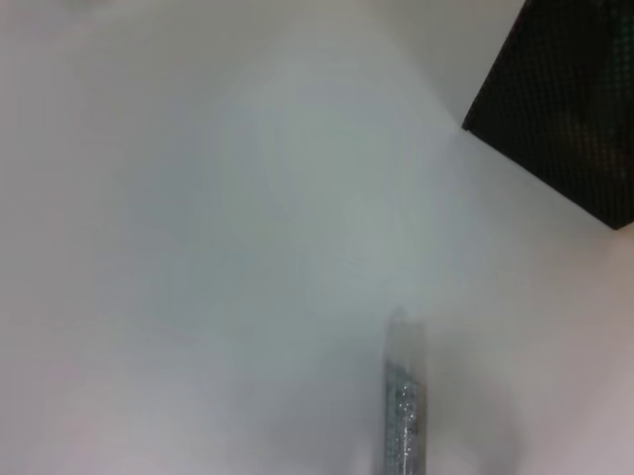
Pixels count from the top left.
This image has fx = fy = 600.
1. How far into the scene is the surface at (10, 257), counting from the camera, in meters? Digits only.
0.230
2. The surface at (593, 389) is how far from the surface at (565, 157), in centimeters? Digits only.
8.3
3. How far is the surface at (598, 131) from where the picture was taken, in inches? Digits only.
7.2
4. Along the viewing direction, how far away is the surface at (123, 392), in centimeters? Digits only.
21.6
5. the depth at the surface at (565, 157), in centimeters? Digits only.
20.8
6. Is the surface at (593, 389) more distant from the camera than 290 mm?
no
